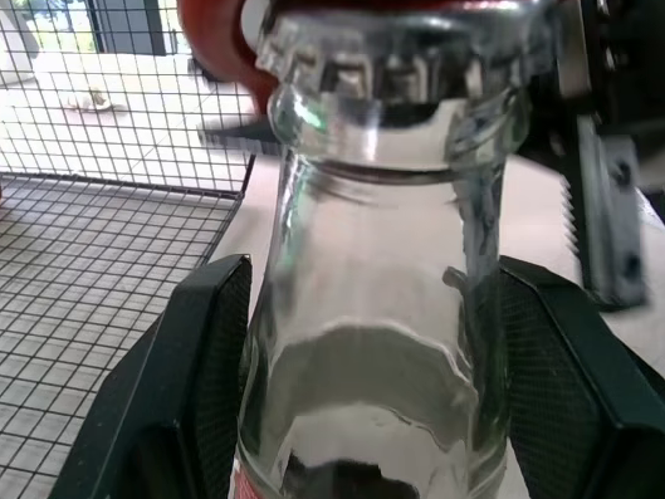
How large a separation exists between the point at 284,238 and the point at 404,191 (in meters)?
0.019

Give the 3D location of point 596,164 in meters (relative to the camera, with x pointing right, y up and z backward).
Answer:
(0.061, 0.020, -0.116)

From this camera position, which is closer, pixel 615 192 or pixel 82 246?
pixel 615 192

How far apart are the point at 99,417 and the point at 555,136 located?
4.73 inches

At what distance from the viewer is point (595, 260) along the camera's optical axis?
0.113 metres

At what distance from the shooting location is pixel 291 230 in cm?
7.6

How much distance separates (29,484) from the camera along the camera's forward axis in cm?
18.8

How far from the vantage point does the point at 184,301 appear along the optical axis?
7.8 cm

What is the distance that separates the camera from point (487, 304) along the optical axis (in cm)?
7.3

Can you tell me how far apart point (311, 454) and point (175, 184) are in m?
0.313

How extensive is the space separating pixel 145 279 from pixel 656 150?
25.0 centimetres

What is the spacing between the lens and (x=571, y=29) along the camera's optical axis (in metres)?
0.109

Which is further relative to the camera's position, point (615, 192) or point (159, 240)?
point (159, 240)

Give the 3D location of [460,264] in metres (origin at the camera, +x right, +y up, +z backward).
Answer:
(0.018, -0.002, -0.071)

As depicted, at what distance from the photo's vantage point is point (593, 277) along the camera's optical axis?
11.3cm

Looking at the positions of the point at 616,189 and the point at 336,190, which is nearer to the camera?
the point at 336,190

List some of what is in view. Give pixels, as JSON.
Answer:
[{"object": "glass bottle", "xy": [375, 350]}]

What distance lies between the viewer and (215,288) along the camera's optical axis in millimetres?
80
